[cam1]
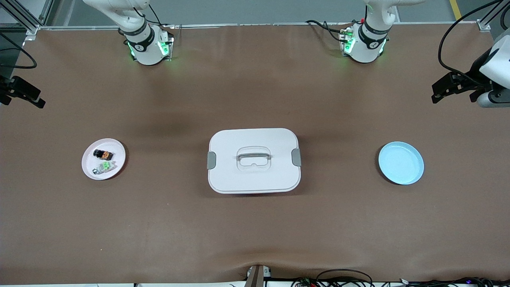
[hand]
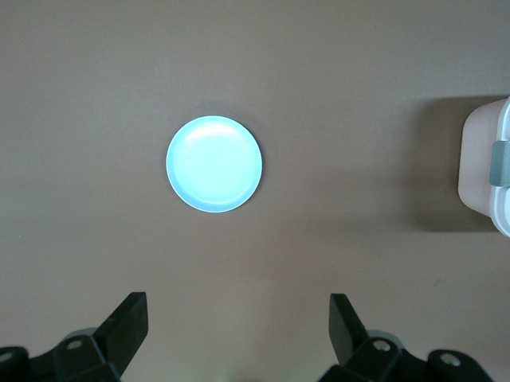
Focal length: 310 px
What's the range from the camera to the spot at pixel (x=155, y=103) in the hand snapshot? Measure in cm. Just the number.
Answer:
59.2
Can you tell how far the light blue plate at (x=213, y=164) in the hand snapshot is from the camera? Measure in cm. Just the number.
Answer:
60.1
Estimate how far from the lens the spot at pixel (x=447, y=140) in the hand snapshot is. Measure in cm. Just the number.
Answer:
57.6
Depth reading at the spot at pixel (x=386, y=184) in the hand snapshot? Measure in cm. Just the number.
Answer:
59.6
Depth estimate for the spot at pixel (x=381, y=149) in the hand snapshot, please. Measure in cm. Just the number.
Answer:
58.5
